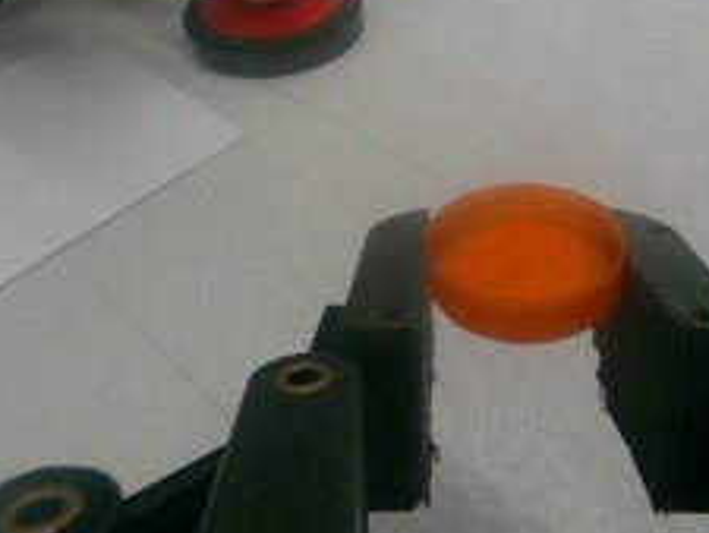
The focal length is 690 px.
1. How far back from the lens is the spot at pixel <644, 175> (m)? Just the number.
0.197
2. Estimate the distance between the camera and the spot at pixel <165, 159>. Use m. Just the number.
0.231
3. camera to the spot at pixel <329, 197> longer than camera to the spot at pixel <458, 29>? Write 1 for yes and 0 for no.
0
